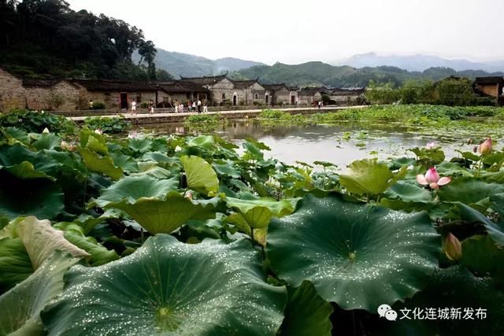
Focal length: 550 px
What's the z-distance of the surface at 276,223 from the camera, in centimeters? 179
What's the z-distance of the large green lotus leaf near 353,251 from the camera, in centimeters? 179
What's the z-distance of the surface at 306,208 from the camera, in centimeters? 181
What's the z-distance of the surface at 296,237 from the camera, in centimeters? 179
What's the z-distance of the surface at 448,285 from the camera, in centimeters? 178
